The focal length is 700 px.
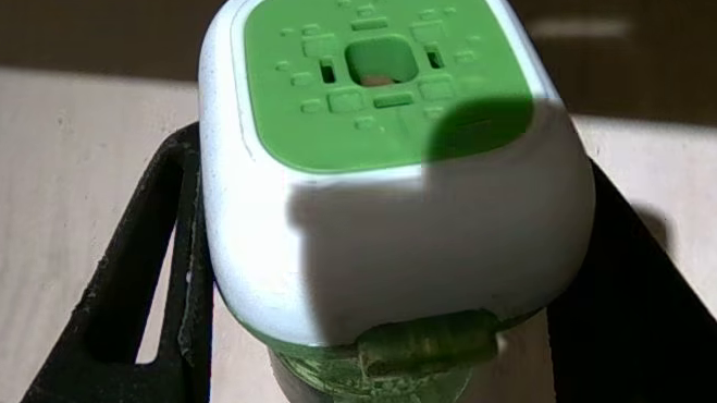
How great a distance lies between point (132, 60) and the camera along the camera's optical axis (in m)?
0.26

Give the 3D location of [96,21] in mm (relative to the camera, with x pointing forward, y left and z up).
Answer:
(265, 103, 70)

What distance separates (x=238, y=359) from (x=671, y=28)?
17.9 cm

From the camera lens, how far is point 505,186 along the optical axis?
3.18 inches

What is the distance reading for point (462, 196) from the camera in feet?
0.26

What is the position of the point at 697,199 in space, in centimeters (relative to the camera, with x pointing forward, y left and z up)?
(22.1, -10.3, 0.1)

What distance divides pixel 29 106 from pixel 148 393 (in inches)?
8.83

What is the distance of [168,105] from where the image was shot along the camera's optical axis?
25.5 centimetres

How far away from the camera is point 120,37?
0.26 metres

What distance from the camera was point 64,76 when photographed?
0.869 feet

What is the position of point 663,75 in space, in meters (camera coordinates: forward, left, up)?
(0.227, -0.096, 0.040)

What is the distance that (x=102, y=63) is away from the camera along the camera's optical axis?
0.861 ft

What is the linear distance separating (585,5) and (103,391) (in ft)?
0.67

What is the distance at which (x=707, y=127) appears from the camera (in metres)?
0.22

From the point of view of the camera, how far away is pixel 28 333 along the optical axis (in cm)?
25.4
